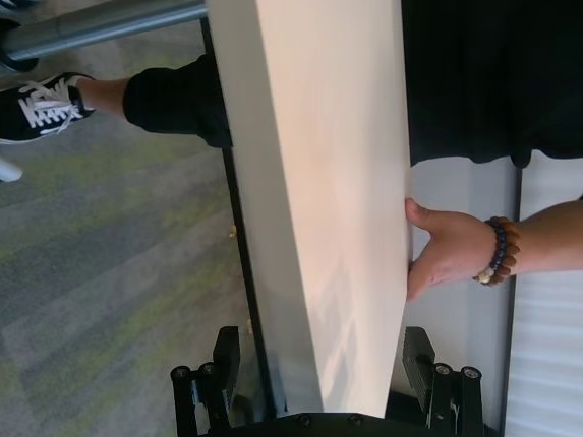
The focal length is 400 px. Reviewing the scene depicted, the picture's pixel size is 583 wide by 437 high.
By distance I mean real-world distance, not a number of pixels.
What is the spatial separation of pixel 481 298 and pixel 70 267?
1228mm

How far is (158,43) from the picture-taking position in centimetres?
120.8

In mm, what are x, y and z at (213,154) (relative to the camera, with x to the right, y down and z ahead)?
(-284, -230, 1467)

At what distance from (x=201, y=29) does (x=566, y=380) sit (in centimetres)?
169.7

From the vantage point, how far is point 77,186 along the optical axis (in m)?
0.954

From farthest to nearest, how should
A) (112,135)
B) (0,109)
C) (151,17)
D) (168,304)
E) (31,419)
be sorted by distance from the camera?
(168,304), (112,135), (31,419), (0,109), (151,17)

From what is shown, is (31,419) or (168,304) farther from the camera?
(168,304)

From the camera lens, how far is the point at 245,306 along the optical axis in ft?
5.490

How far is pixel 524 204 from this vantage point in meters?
1.177

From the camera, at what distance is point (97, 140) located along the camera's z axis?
1007mm

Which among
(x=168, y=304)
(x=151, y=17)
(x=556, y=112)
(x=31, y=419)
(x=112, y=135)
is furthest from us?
(x=168, y=304)

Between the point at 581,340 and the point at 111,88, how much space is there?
4.842 feet

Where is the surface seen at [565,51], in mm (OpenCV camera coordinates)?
(273, -167, 398)

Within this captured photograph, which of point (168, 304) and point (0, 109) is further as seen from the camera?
point (168, 304)

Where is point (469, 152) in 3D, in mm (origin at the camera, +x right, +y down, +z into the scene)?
(238, -88, 535)

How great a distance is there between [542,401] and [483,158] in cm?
121.0

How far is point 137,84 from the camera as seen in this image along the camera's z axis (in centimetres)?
75.3

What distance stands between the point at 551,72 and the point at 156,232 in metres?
1.051

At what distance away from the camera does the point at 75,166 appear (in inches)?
37.35

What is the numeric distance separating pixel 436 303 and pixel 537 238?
102.2cm

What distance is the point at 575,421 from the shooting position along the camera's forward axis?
4.271ft

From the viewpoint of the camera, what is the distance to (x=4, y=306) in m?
0.796

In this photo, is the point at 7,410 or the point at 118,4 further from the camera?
the point at 7,410
